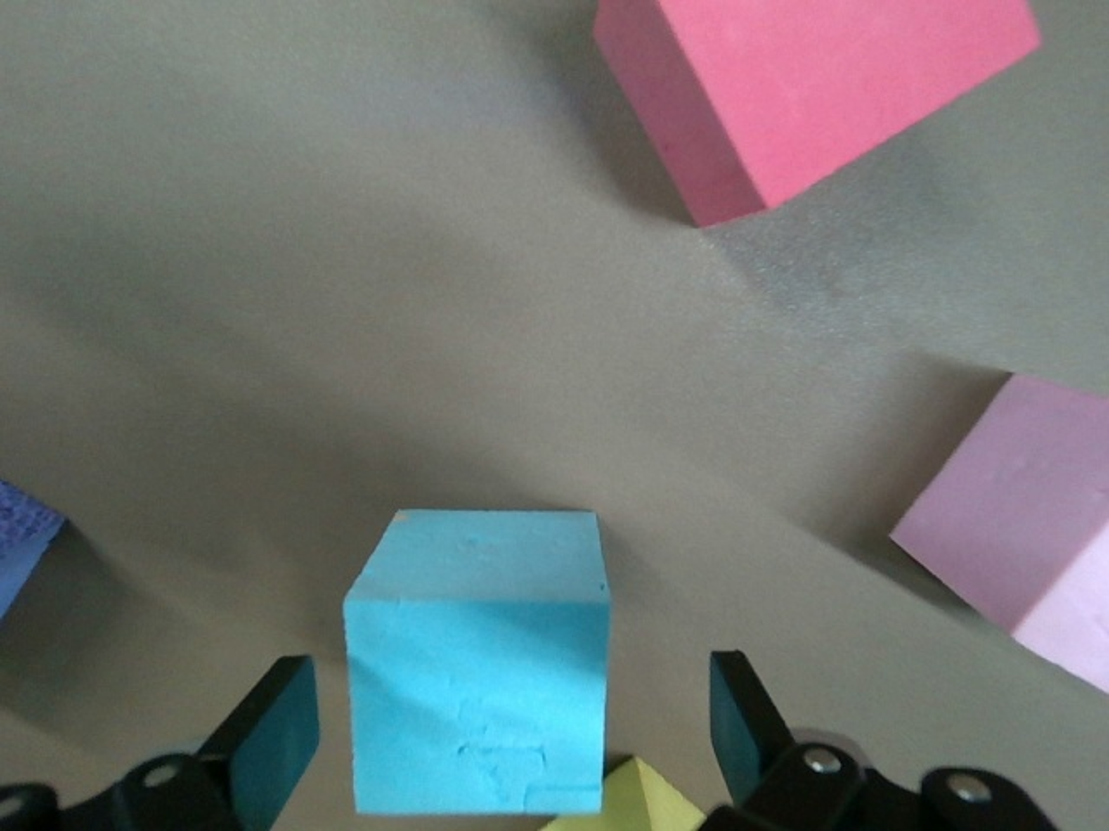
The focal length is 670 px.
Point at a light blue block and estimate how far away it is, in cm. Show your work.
Location: (475, 610)
Edges: (349, 662), (605, 662)
Apparent size = 605 - 349 = 256 px
Physical size ~ 5.9 cm
Depth = focal length * physical size / apparent size = 670 * 5.9 / 256 = 15.4 cm
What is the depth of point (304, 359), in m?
0.20
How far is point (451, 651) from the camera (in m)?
0.15
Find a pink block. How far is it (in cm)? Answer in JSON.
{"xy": [1011, 523], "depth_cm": 17.4}
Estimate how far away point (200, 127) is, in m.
0.18
